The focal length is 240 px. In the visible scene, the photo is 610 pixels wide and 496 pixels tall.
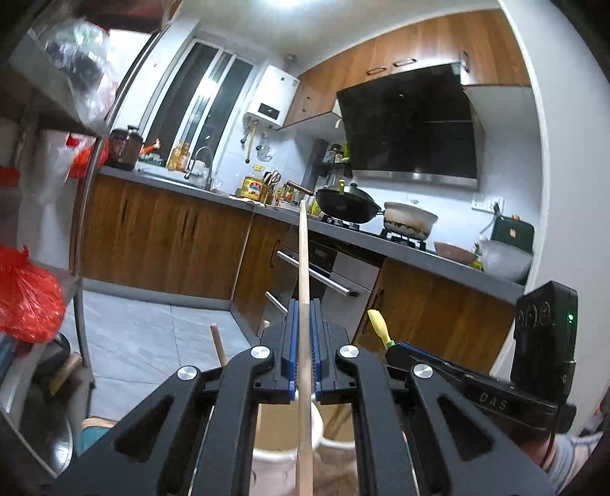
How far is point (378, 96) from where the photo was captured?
1080 mm

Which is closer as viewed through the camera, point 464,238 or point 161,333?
point 464,238

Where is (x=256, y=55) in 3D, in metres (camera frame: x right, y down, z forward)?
(-0.449, -1.916, 1.684)

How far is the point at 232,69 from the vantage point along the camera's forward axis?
1700 mm

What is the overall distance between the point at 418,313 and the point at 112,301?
62.44 inches

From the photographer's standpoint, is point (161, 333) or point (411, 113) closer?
point (411, 113)

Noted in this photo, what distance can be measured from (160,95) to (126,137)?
766mm

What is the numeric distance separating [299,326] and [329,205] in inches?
44.42

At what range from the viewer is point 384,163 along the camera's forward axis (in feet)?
4.260

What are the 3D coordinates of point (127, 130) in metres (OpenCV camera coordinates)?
(-1.113, -0.762, 1.035)

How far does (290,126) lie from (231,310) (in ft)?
5.048

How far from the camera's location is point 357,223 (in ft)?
4.026

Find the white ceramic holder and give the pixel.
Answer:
(283, 454)

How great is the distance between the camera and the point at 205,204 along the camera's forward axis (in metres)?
1.350

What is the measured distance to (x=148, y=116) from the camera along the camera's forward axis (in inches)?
56.58

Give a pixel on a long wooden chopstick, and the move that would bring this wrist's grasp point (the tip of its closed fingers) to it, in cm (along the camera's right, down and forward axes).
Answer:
(303, 267), offset (0.1, -2.4, 2.1)

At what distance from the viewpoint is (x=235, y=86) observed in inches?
70.29

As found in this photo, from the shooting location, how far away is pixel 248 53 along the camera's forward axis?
1.651 m

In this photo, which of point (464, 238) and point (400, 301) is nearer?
point (400, 301)
